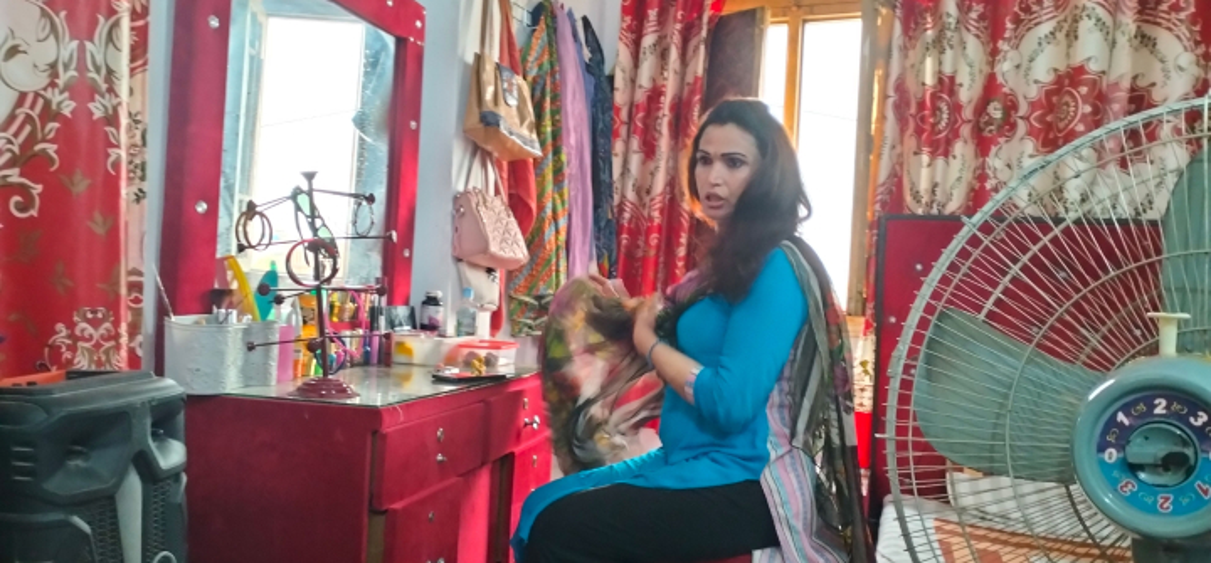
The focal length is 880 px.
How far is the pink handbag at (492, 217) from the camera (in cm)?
225.8
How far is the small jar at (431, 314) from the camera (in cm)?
212.5
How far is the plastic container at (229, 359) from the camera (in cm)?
140.3
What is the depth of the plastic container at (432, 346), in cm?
197.9
